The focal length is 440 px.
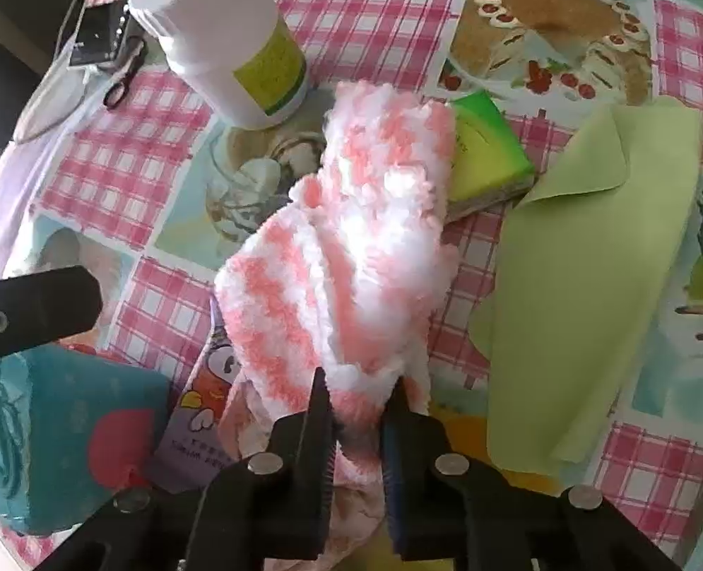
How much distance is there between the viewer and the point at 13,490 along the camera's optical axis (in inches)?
4.34

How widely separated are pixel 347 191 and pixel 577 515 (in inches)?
4.55

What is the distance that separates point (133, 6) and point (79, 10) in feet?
1.320

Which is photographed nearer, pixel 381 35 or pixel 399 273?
pixel 399 273

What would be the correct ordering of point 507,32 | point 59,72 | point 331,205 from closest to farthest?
point 331,205 < point 507,32 < point 59,72

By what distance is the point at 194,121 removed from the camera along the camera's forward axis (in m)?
0.241

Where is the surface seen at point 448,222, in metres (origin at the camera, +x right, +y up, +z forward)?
(0.041, 0.027, 0.180)

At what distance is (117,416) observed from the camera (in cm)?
15.5

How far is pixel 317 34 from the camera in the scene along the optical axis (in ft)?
0.756

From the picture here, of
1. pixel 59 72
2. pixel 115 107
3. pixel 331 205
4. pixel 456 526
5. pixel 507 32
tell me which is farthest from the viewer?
pixel 59 72

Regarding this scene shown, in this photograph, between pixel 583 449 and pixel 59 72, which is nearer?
pixel 583 449

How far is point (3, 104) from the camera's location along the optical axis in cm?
45.3

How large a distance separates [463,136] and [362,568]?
182mm

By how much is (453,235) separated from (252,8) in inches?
5.17

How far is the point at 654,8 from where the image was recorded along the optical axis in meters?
0.172

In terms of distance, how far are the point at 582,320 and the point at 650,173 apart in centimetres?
7.6

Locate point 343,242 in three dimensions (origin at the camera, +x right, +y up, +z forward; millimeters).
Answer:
(-3, 13, 133)

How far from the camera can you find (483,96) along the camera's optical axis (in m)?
0.168

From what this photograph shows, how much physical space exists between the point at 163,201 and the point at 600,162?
8.93 inches

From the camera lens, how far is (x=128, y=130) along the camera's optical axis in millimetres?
253

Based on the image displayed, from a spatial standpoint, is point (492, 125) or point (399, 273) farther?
point (492, 125)

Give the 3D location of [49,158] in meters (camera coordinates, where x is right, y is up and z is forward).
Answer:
(-0.241, 0.098, 0.274)

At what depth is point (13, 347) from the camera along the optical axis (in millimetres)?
80
